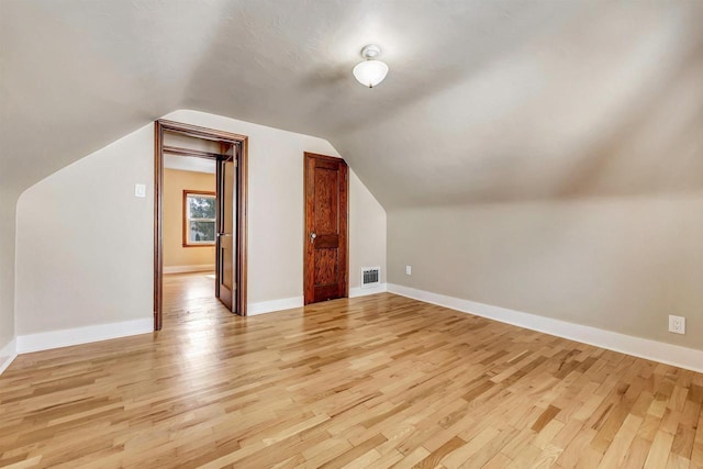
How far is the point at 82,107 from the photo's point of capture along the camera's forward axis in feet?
6.04

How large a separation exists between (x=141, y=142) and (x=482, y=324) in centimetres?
392

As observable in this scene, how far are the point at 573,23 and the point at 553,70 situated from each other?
327mm

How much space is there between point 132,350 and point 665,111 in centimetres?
423

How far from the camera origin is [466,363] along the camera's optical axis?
2.28 meters

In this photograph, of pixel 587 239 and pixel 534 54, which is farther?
pixel 587 239

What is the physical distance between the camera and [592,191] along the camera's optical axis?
260 centimetres

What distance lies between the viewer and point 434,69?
2.12 m

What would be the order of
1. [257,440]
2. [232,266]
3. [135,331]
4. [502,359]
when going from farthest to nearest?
[232,266]
[135,331]
[502,359]
[257,440]

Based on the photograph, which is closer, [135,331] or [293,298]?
[135,331]

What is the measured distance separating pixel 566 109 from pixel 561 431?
2.05m

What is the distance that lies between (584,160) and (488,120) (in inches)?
33.2

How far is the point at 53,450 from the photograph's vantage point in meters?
1.35

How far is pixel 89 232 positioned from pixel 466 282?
3.96 m

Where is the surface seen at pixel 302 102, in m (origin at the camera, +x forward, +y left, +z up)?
(2.78, 0.46, 1.24)

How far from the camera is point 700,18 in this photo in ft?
4.77

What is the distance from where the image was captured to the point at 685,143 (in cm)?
197

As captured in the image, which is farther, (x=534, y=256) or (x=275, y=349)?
(x=534, y=256)

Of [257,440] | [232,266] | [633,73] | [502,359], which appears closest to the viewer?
[257,440]

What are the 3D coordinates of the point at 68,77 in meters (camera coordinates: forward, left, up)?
(1.51, 1.45, 0.80)

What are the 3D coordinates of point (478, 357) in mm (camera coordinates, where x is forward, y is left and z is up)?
(2385, -1027, -996)

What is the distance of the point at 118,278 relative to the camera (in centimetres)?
272

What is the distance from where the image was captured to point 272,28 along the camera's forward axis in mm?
1734
